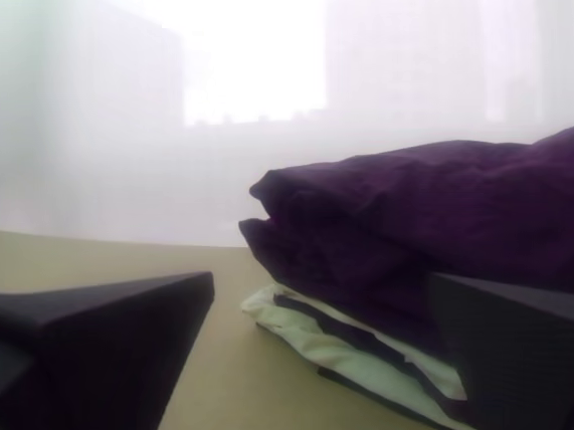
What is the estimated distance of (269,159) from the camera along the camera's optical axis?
2.235 feet

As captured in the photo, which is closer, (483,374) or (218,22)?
(483,374)

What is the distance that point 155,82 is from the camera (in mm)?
671

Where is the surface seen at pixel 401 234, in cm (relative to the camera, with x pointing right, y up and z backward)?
(7.0, -1.3, -20.3)

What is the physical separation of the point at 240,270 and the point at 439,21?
0.58 meters

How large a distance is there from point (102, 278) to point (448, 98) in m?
0.69

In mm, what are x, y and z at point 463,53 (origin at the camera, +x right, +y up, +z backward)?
(340, 314, -555)

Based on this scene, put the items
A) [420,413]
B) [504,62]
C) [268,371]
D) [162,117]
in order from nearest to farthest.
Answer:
[420,413] → [268,371] → [504,62] → [162,117]

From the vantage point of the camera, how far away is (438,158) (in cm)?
25.6

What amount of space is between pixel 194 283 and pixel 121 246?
59.0 centimetres

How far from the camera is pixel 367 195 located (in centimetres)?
23.5

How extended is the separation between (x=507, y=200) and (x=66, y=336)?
212mm

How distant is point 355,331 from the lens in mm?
250

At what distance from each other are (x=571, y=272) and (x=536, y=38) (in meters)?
0.66

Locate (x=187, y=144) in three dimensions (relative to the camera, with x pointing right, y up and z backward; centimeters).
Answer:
(-21.2, 14.6, -70.0)

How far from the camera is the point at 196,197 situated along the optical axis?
2.399 feet

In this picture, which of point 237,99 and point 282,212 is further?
point 237,99

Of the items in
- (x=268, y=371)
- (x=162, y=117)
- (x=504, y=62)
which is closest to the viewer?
(x=268, y=371)

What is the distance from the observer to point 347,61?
0.60 meters

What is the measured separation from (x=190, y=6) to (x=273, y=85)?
0.26 metres

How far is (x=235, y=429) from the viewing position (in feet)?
0.71

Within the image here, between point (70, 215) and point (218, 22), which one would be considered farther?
point (70, 215)

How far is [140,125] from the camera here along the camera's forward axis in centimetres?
70.4
